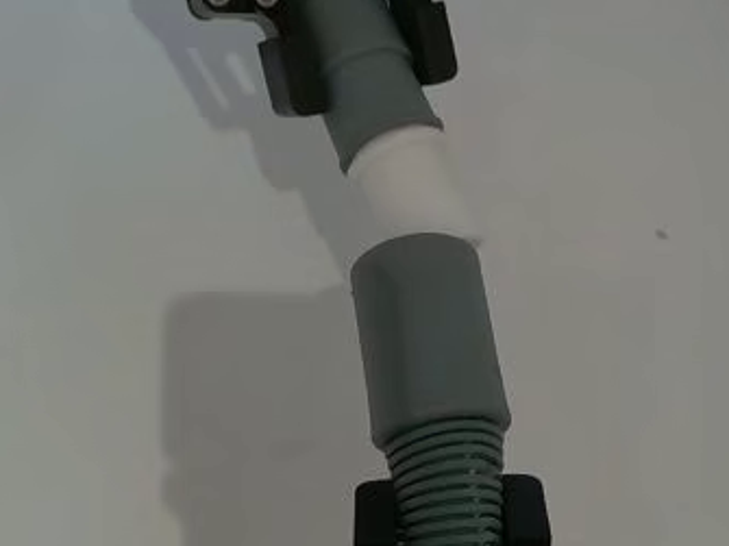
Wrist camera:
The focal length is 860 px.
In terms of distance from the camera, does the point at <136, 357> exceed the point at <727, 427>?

No.

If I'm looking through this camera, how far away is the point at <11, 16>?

27.4 cm.

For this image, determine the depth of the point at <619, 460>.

28.3 cm.

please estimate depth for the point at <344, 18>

17.1 cm.

